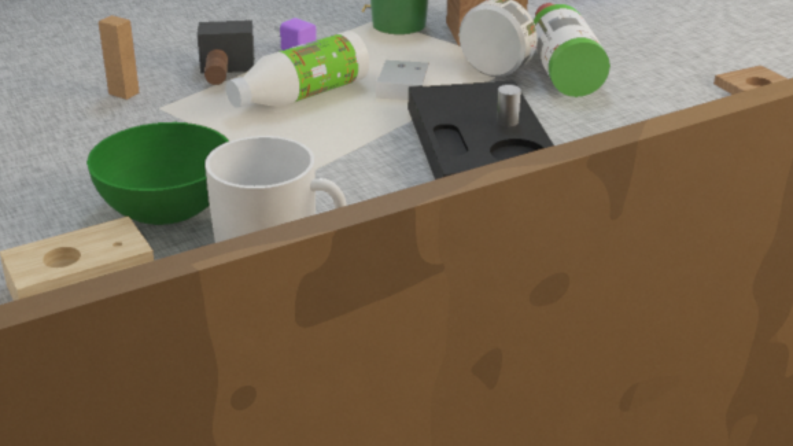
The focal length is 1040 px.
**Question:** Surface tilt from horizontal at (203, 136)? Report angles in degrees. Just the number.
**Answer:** 80

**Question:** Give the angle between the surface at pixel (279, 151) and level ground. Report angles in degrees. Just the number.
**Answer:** 90

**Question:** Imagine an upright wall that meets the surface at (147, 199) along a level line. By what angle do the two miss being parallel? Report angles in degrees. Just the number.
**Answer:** 10

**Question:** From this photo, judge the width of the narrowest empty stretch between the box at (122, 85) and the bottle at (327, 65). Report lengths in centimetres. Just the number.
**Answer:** 12

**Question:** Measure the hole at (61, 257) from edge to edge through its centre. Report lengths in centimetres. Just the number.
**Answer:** 3

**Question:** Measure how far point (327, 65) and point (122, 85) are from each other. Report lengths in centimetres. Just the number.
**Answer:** 23

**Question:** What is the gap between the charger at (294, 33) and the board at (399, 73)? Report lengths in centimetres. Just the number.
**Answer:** 11

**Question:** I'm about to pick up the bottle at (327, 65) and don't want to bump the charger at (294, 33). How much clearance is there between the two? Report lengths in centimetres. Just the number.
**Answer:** 6

